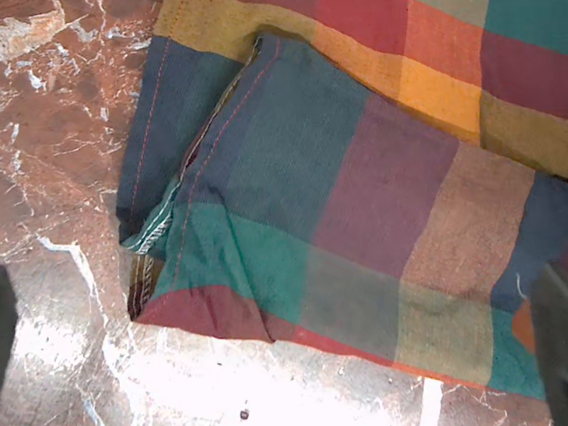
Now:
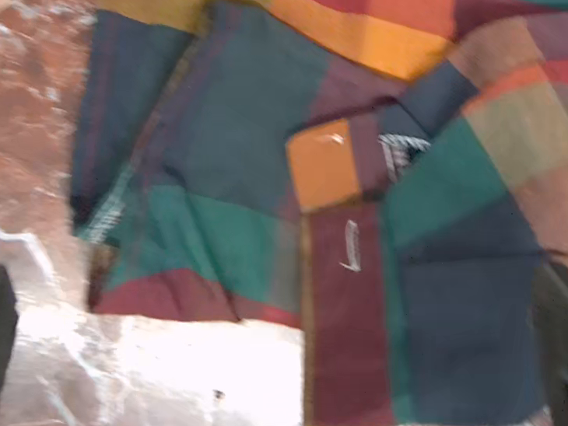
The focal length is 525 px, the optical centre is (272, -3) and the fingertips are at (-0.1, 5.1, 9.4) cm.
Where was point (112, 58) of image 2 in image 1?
[164, 82]
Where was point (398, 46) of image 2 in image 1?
[431, 86]
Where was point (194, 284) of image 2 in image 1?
[231, 301]
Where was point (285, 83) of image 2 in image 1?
[324, 115]
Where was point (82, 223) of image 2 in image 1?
[134, 234]
